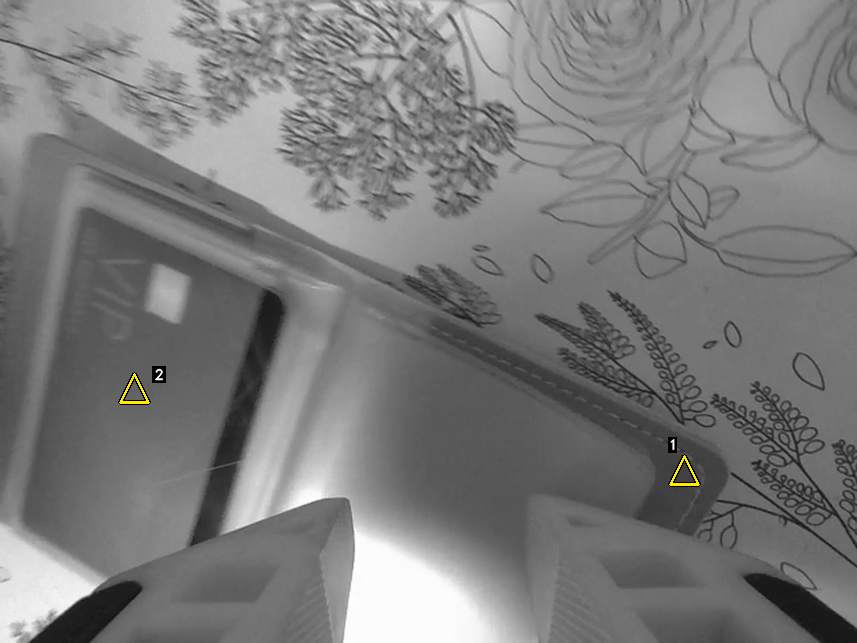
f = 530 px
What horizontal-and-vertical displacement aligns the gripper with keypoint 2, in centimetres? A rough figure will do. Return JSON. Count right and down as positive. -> {"right_cm": -7, "down_cm": -1}
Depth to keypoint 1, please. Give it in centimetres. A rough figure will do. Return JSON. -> {"value_cm": 9}
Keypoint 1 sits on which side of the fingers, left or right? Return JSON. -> {"value": "right"}
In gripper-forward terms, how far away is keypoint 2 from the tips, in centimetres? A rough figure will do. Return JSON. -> {"value_cm": 3}
